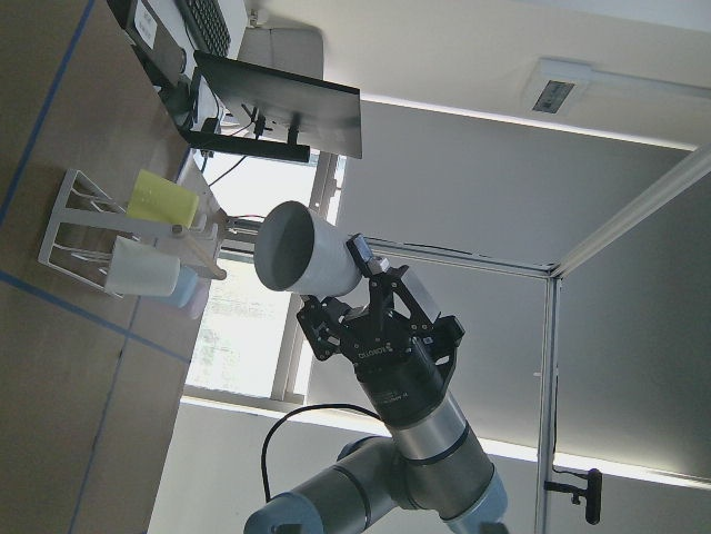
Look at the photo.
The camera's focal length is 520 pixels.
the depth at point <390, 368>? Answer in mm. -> 524
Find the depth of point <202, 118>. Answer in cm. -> 139.1
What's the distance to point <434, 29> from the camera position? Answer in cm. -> 230.9
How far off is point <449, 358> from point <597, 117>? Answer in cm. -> 264.0
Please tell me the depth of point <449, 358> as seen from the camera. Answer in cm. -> 54.4
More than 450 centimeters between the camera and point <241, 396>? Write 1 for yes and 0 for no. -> 0
